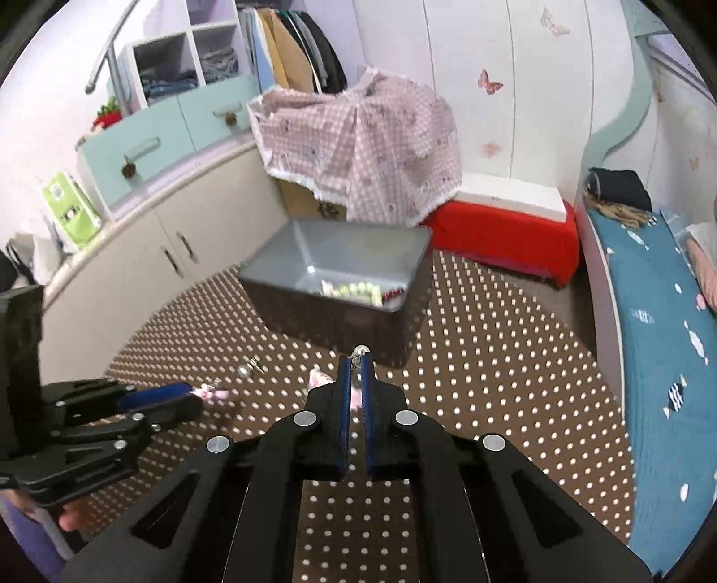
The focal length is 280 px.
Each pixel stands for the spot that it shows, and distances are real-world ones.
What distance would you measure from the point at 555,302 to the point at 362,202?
1004mm

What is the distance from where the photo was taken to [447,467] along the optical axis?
0.05 meters

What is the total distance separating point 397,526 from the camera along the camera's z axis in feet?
0.41

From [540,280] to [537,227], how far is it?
32.7cm

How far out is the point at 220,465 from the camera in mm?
53

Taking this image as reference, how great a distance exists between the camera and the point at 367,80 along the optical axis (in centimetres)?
103.3

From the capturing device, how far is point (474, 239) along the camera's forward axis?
1161mm

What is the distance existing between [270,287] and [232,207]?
0.84 meters

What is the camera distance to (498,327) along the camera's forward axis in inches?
8.50

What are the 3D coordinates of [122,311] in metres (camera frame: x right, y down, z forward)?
(-0.686, 0.038, 0.610)

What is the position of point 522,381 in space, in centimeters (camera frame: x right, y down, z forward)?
(12.9, 6.3, 17.6)

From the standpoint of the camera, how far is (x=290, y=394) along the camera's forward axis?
208 mm

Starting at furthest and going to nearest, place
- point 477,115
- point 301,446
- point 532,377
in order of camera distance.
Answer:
1. point 477,115
2. point 532,377
3. point 301,446

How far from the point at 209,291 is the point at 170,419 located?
0.760 feet

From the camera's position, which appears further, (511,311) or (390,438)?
(511,311)

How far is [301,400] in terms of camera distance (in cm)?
20.2

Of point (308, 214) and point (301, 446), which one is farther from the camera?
point (308, 214)

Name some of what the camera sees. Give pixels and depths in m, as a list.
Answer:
- red storage bench [507, 238]: 1.068 m
- open box [332, 265]: 0.298 m
